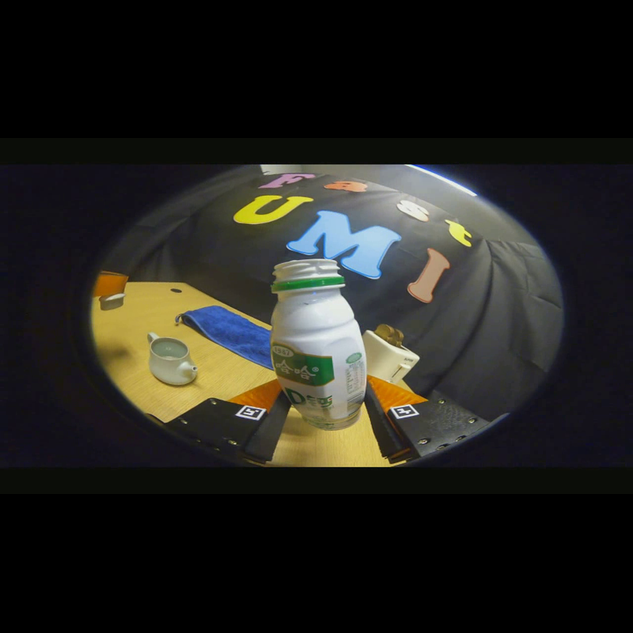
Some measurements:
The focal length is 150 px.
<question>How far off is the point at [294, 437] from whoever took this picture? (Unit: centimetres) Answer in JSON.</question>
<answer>{"estimate_cm": 14.7}</answer>
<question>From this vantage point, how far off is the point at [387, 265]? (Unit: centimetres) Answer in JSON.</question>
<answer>{"estimate_cm": 44.2}</answer>
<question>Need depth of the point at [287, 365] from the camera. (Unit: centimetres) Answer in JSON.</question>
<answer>{"estimate_cm": 8.2}</answer>
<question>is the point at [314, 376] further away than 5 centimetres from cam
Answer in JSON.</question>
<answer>{"estimate": true}</answer>
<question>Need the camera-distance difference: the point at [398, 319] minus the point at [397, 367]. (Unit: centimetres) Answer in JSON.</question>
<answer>{"estimate_cm": 17.5}</answer>
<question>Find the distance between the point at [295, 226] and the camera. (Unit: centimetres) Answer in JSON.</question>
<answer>{"estimate_cm": 40.1}</answer>
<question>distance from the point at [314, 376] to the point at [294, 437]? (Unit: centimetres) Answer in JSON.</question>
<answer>{"estimate_cm": 16.2}</answer>
